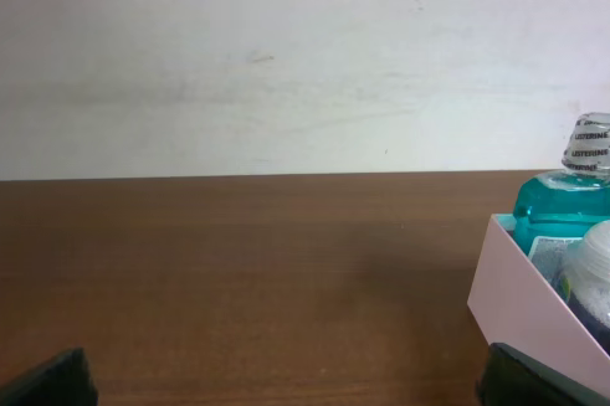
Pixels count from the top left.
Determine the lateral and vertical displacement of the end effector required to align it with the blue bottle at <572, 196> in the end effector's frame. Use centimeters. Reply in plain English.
To line the gripper up with the blue bottle at <572, 196> in its own frame, it should move 18.8 centimeters to the right and 2.9 centimeters down.

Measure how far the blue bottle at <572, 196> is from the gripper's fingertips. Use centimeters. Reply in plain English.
Right now, the blue bottle at <572, 196> is 26.1 centimeters from the gripper tips.

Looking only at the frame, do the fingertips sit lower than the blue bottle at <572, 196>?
Yes.

